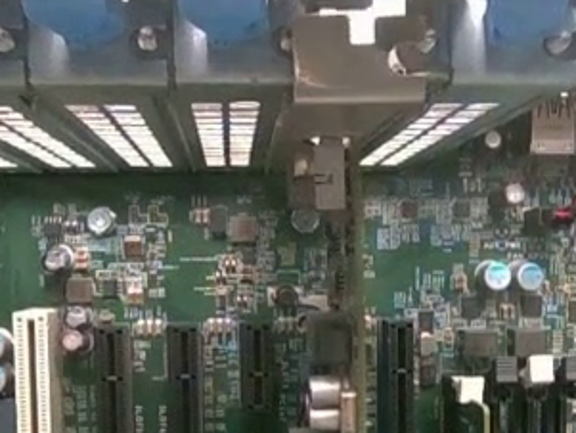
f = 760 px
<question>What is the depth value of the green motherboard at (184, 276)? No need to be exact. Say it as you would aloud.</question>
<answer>Twenty-two centimetres.</answer>
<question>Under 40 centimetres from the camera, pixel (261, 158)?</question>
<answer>Yes.</answer>
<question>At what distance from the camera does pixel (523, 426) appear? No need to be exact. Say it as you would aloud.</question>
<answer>Twenty-two centimetres.</answer>
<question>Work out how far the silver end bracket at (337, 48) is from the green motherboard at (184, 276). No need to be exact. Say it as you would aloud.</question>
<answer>Twelve centimetres.</answer>
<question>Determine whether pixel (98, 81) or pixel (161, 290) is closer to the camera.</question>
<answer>Pixel (98, 81).</answer>
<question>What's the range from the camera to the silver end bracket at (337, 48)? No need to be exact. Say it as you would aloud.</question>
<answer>Twelve centimetres.</answer>
